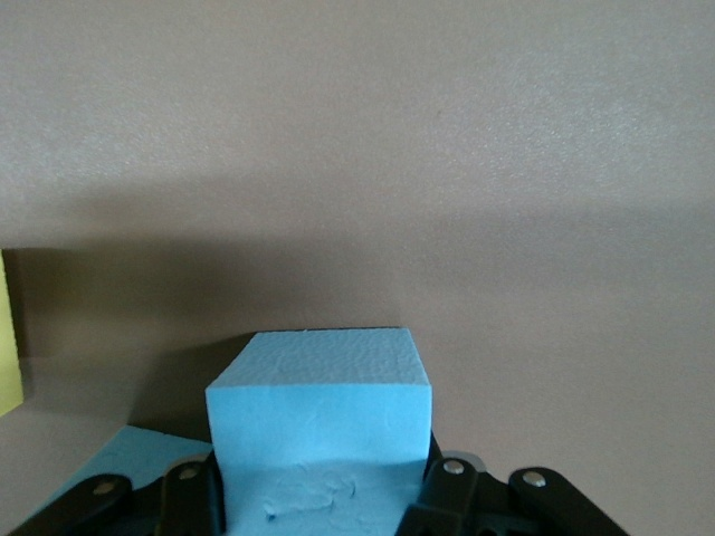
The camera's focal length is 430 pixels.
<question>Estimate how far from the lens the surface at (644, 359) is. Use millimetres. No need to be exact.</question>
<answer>About 176 mm.</answer>
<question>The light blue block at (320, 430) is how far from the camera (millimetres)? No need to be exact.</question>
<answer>The camera is 108 mm from the light blue block at (320, 430).</answer>
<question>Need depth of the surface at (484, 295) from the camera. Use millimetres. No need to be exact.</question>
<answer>170 mm.</answer>
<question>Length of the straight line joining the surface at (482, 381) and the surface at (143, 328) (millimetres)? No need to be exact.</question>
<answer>About 138 mm apart.</answer>
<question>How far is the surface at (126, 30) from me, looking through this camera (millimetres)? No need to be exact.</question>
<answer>About 155 mm from the camera.</answer>
